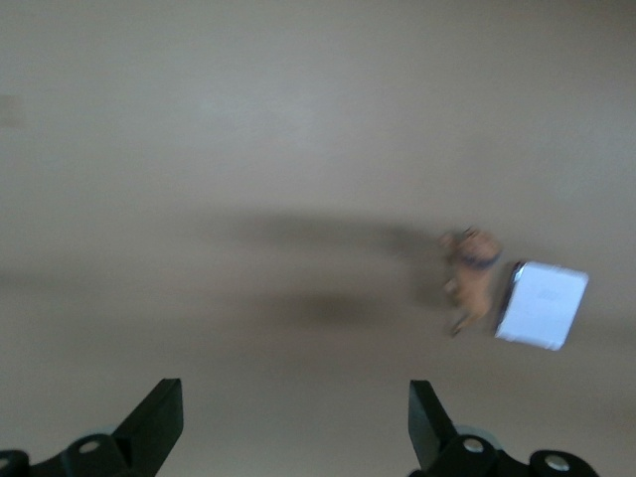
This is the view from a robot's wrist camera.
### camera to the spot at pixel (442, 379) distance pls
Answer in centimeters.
44.0 cm

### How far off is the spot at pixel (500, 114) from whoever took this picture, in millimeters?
379 mm

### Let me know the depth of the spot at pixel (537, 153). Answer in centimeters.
38.9 cm

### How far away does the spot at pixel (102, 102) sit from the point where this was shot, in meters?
0.361 m

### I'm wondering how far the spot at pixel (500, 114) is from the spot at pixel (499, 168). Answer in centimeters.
5.3 cm

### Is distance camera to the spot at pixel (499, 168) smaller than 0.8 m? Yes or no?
yes

